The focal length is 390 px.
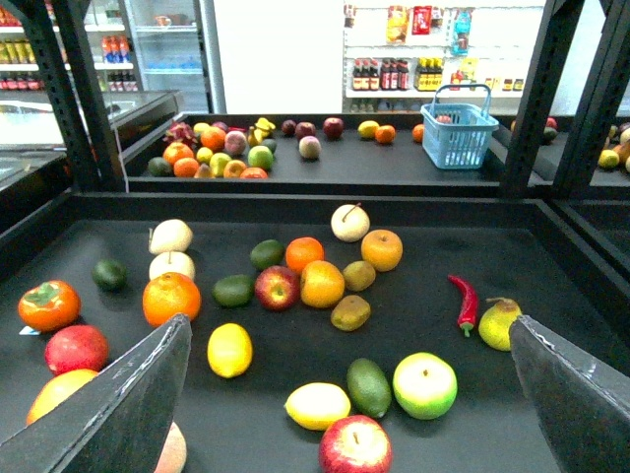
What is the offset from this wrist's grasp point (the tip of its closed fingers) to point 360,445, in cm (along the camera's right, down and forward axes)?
(4.3, 20.4, 33.1)

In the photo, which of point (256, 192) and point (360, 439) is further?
point (256, 192)

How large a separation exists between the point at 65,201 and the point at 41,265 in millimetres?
208

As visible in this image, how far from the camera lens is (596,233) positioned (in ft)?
2.753

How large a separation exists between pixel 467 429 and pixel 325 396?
19.6cm

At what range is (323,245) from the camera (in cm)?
92.7

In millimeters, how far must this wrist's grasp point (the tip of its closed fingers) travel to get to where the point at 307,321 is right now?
609

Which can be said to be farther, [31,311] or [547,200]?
[547,200]

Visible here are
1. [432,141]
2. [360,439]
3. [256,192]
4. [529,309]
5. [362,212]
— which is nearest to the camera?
[360,439]

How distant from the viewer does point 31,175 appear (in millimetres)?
934

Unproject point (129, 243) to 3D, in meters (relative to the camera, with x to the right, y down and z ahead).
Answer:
(-0.440, 0.006, 0.924)

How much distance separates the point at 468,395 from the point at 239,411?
0.328m

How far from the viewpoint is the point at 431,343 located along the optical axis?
2.133 feet

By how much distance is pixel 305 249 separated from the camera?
795mm

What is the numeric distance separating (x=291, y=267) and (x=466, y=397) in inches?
15.61

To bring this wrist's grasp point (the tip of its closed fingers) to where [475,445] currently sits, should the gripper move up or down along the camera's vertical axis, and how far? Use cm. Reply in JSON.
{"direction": "down", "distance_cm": 24.1}

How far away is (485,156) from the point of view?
1.408m

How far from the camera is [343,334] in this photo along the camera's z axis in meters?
0.669

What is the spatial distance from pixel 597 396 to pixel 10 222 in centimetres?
109.3

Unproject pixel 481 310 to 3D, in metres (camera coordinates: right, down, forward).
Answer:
(0.308, 0.129, 0.721)

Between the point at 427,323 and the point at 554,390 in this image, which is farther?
the point at 427,323

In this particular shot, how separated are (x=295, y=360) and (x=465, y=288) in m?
0.351

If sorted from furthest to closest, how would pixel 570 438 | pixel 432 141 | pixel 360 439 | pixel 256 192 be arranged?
pixel 432 141
pixel 256 192
pixel 360 439
pixel 570 438

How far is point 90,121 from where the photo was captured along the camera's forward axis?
943 mm

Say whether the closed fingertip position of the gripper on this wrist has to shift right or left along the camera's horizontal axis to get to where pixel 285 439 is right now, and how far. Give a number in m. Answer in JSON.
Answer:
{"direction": "left", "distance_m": 0.046}

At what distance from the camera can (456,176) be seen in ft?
4.393

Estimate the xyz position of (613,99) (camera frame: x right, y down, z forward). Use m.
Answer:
(0.667, -0.318, 0.868)
